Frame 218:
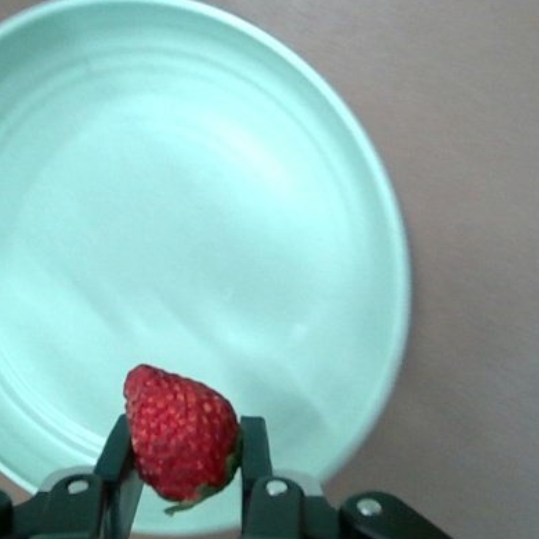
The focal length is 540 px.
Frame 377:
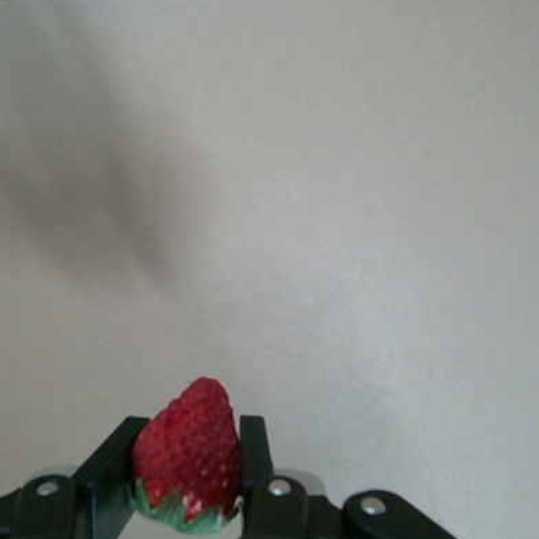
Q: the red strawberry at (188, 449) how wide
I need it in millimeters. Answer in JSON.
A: {"answer_mm": 27}
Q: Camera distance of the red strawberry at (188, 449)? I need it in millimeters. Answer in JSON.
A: {"answer_mm": 129}
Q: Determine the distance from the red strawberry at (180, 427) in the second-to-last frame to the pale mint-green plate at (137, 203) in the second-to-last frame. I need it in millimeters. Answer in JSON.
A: {"answer_mm": 99}
